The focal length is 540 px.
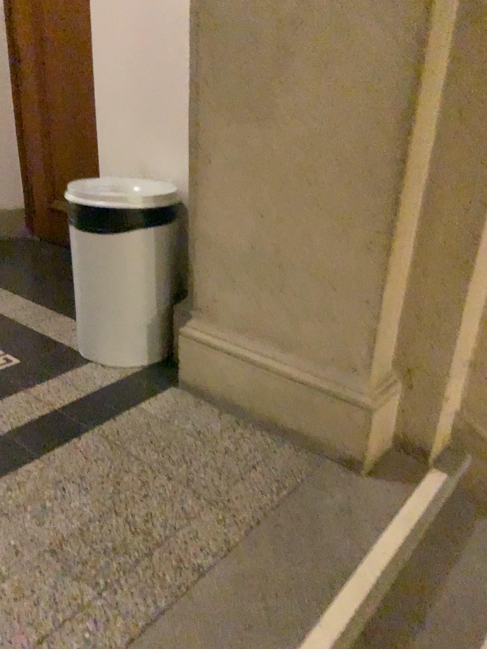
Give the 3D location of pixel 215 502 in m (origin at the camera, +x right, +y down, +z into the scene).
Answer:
(-0.08, 0.54, 1.59)

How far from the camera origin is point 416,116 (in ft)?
4.43

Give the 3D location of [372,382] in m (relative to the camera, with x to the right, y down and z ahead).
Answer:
(0.40, 0.20, 1.64)

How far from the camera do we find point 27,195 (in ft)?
13.0

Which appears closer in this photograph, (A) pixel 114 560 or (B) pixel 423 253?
(A) pixel 114 560

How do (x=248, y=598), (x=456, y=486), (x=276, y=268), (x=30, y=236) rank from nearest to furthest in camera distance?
(x=248, y=598)
(x=276, y=268)
(x=456, y=486)
(x=30, y=236)

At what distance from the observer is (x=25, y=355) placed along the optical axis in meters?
2.39

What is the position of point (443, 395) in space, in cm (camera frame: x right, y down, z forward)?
(63, 24, 168)

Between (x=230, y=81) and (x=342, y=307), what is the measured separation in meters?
0.77

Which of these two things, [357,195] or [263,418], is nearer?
[357,195]

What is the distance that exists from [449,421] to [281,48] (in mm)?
1240

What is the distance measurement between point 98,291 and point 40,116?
6.93 feet

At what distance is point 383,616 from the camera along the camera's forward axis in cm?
143

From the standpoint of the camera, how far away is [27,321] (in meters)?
2.72

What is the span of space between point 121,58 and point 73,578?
2038 millimetres

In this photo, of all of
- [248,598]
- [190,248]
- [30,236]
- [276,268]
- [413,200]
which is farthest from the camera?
[30,236]

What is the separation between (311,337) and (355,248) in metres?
0.33

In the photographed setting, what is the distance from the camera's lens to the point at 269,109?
159 cm

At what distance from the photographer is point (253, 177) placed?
1.69 meters

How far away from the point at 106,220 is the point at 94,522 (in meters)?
1.09

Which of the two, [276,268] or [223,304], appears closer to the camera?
[276,268]

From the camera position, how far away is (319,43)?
1.44m

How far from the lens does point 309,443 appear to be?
183cm
